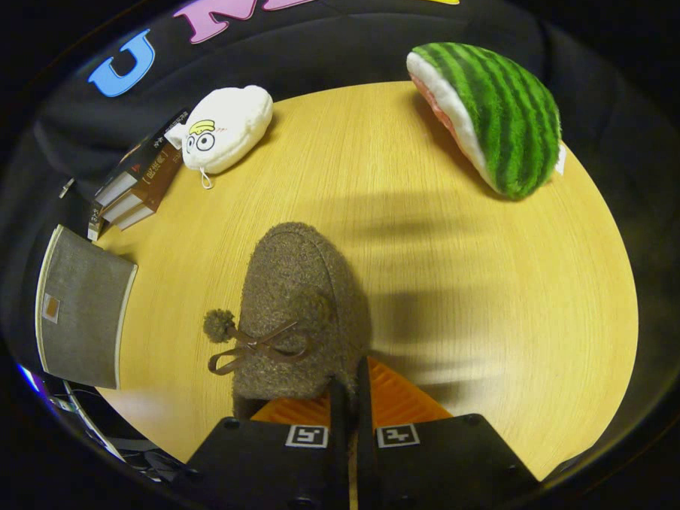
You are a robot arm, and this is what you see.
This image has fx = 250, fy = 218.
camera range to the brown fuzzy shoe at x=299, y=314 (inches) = 4.9
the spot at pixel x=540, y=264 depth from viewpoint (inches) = 6.1
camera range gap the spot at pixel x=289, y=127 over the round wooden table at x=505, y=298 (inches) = 8.1
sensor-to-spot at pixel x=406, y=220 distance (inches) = 8.3
